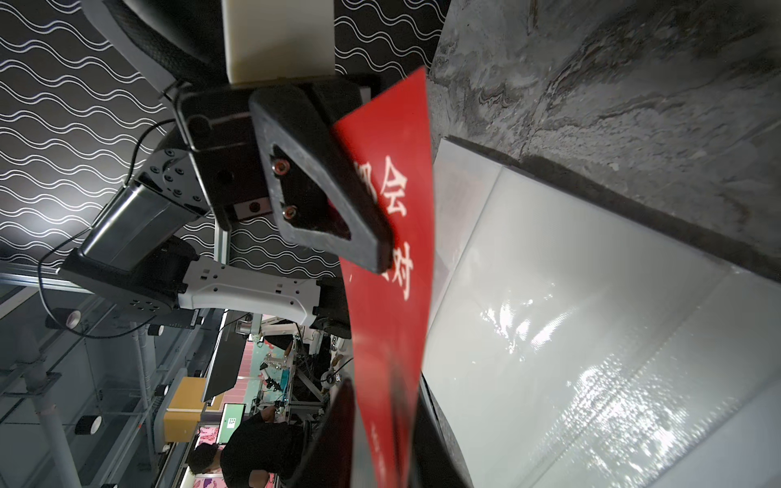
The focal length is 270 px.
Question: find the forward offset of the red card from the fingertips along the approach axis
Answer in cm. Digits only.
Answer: 1.1

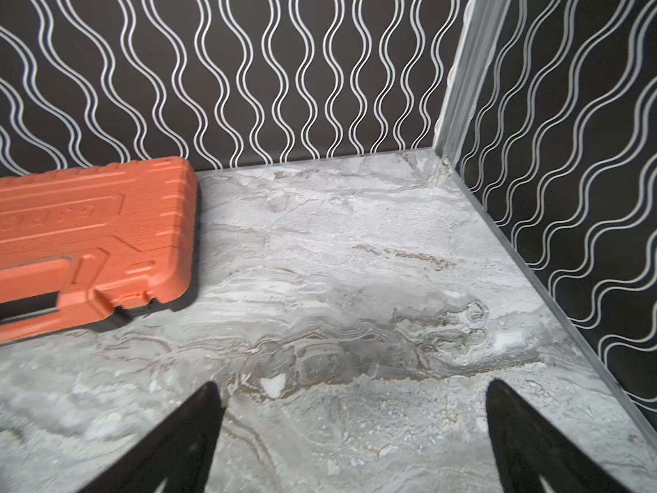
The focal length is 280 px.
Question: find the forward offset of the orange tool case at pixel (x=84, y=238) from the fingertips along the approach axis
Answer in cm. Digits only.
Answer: 16.8

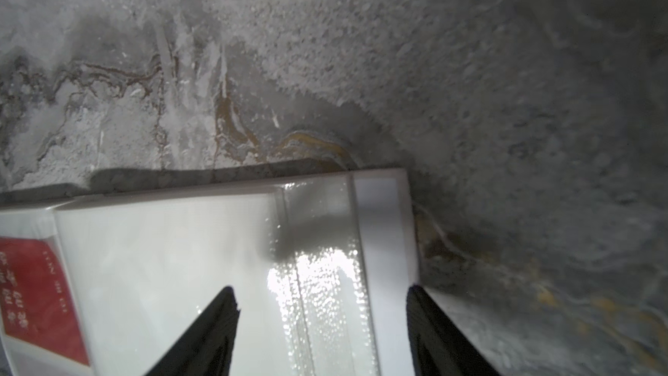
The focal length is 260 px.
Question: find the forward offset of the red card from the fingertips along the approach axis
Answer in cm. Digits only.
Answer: 6.4

